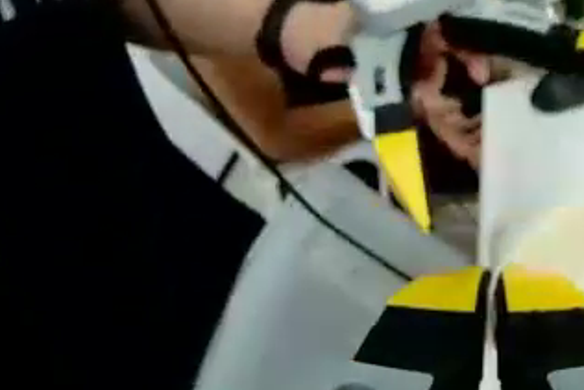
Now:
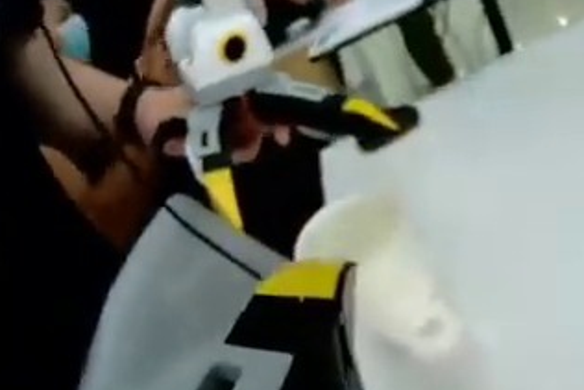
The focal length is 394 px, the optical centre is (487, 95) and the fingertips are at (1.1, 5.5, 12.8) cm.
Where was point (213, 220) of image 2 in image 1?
[365, 205]
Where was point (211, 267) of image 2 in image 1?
[350, 266]
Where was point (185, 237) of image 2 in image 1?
[321, 233]
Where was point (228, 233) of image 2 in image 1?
[381, 223]
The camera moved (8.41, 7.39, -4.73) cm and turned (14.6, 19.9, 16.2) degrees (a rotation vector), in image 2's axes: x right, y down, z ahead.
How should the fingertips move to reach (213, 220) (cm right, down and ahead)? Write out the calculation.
In image 1: (365, 205)
Lens distortion: too large to triangulate
Depth by eye: about 24.4 cm
Right of the camera: about -21.8 cm
Down from the camera: about 9.9 cm
From the fingertips = (right, down, depth) - fingertips = (-21.8, 9.9, 24.4) - (1.1, 5.5, 12.8) = (-22.9, 4.4, 11.6) cm
Between the fingers? no
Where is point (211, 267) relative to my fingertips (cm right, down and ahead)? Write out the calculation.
In image 1: (350, 266)
Lens distortion: too large to triangulate
Depth by eye: about 21.3 cm
Right of the camera: about -20.1 cm
Down from the camera: about 12.5 cm
From the fingertips = (right, down, depth) - fingertips = (-20.1, 12.5, 21.3) - (1.1, 5.5, 12.8) = (-21.2, 7.0, 8.5) cm
Between the fingers? no
